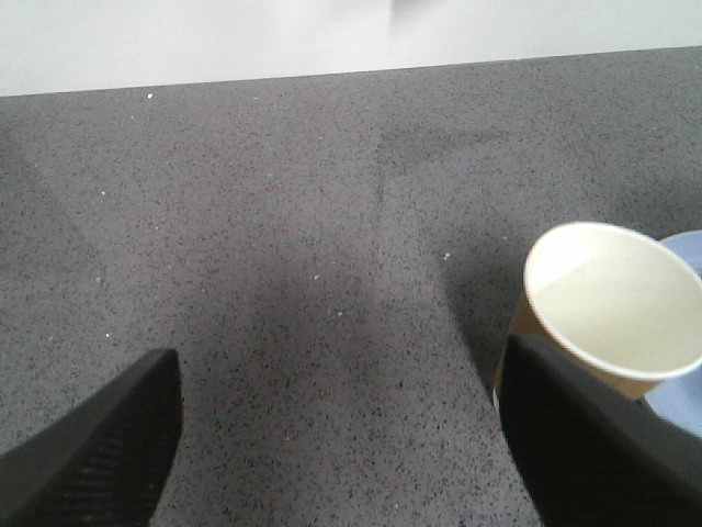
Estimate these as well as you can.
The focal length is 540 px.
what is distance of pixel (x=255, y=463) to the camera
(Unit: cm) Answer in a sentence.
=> Pixel (x=255, y=463) is at a depth of 33.0 centimetres.
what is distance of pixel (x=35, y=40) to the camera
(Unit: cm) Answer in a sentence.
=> Pixel (x=35, y=40) is at a depth of 52.2 centimetres.
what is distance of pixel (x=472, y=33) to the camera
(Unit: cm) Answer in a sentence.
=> Pixel (x=472, y=33) is at a depth of 59.1 centimetres.
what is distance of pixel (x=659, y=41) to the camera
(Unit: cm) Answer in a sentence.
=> Pixel (x=659, y=41) is at a depth of 63.8 centimetres.
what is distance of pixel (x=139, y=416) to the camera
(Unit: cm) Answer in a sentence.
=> Pixel (x=139, y=416) is at a depth of 8.9 centimetres.
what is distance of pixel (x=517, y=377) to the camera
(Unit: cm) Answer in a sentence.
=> Pixel (x=517, y=377) is at a depth of 10.4 centimetres.
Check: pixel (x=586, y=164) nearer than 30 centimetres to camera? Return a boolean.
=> False
